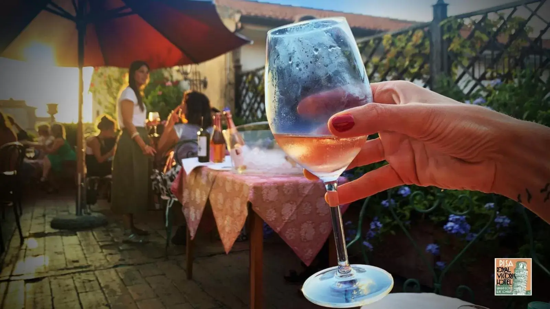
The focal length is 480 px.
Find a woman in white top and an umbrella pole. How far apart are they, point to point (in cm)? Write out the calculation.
Woman in white top: at (132, 153), depth ≈ 454.5 cm
Umbrella pole: at (81, 179), depth ≈ 420.3 cm
Gap in the image plane ≈ 40.9 cm
Depth gap = 454.5 - 420.3 = 34.2 cm
Straight-line distance = √(gap in the image plane² + depth gap²) = √(40.9² + 34.2²) = 53.3 cm
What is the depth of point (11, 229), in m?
3.792
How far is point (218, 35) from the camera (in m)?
5.118
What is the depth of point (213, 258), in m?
4.562
